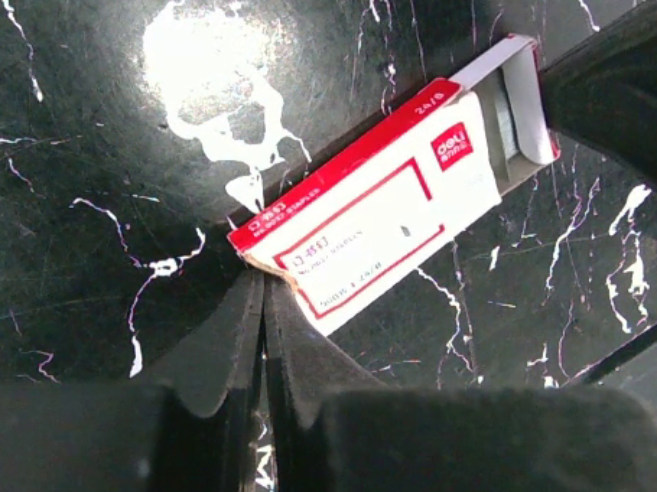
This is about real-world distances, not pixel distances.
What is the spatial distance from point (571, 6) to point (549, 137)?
1.45 inches

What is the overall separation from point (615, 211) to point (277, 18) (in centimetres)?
14.9

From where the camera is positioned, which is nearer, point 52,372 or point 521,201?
point 52,372

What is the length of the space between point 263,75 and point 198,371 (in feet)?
0.233

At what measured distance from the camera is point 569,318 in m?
0.230

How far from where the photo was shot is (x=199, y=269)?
14.0cm

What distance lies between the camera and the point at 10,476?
0.030 metres

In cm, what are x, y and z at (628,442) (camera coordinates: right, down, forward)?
(1.7, 1.1, 3.5)

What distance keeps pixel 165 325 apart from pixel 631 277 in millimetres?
187

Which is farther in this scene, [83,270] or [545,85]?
[545,85]

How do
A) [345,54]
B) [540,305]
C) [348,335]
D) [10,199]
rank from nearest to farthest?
[10,199] < [345,54] < [348,335] < [540,305]

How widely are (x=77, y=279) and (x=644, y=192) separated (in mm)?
194

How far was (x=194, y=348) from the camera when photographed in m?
0.091

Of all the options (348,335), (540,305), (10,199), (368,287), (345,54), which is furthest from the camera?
(540,305)

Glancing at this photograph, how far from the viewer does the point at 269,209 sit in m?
0.139

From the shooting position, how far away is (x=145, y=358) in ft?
0.478

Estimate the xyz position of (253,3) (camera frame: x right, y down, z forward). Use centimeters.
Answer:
(-1.6, -5.1, 11.6)

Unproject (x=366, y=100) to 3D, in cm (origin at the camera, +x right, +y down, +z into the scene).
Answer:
(0.9, -3.6, 14.0)

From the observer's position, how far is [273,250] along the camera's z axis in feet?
0.444

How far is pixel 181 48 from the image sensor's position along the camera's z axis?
11.3cm

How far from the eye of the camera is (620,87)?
13.0 cm

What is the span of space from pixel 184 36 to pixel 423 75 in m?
0.063
